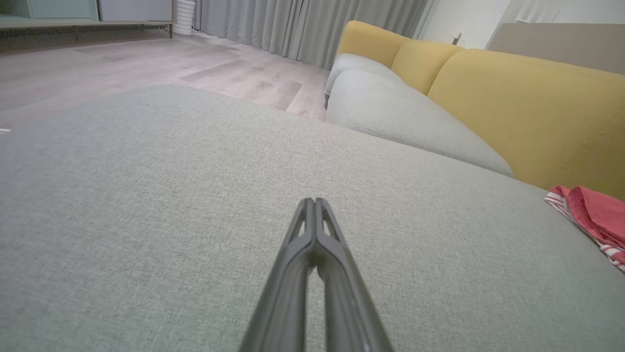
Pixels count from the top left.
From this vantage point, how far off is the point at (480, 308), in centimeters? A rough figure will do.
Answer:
20 cm
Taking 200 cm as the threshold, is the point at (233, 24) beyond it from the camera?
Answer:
yes
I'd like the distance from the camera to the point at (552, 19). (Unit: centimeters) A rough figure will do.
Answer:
138 cm
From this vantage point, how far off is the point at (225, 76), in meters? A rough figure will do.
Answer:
1.84 m
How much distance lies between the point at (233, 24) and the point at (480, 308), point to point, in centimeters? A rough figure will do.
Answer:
402 cm
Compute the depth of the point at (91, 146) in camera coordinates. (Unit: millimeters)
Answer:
231 mm
